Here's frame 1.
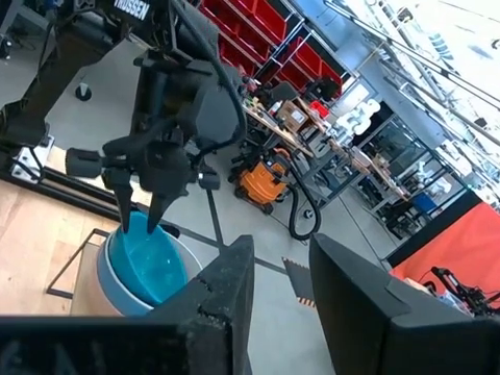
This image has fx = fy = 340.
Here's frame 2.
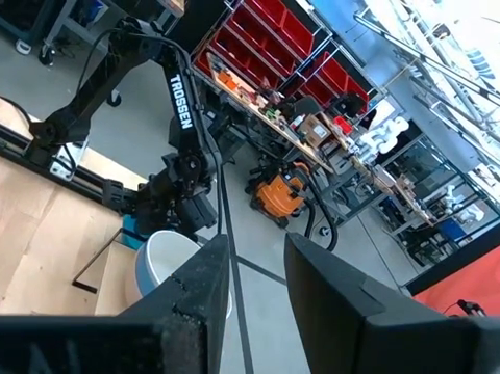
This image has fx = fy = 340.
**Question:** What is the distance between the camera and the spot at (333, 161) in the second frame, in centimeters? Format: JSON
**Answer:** {"estimate_cm": 390}

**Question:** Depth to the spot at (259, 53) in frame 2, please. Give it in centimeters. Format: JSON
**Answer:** {"estimate_cm": 422}

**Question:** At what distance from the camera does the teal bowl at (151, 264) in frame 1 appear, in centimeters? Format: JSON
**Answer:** {"estimate_cm": 52}

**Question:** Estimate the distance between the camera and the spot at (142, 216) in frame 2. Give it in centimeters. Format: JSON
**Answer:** {"estimate_cm": 64}

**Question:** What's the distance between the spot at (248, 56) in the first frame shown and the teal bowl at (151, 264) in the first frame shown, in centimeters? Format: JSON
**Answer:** {"estimate_cm": 430}

